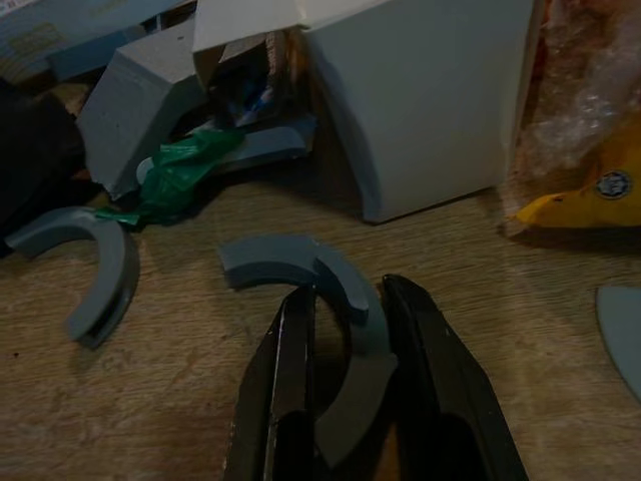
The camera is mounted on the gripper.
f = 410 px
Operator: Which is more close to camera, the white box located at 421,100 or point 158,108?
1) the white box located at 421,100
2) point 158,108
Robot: 1)
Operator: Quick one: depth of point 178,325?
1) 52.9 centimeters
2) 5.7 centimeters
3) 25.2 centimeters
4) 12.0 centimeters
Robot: 4)
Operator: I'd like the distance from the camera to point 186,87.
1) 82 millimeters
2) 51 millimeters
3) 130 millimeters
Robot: 3)
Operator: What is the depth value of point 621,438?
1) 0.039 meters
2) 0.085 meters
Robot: 2)
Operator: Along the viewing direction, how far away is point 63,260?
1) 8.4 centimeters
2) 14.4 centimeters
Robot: 2)
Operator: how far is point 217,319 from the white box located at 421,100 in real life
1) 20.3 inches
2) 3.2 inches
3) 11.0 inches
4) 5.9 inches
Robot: 2)
